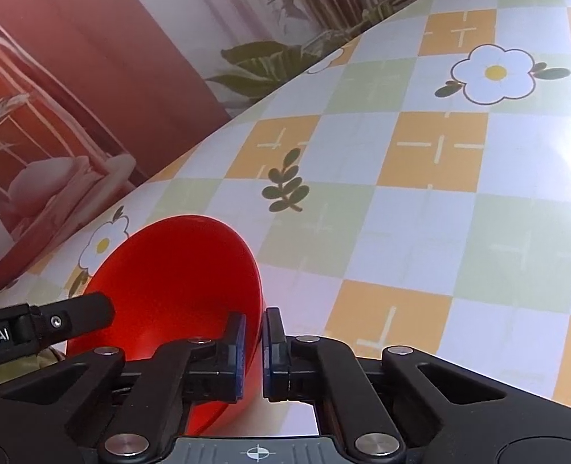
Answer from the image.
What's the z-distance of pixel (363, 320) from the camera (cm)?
19.6 centimetres

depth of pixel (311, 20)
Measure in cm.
42.4 centimetres

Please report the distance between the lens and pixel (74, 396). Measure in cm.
6.8 centimetres

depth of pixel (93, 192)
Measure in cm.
44.4 centimetres

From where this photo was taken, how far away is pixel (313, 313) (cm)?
20.9 centimetres

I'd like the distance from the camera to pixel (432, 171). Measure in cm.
21.9 centimetres

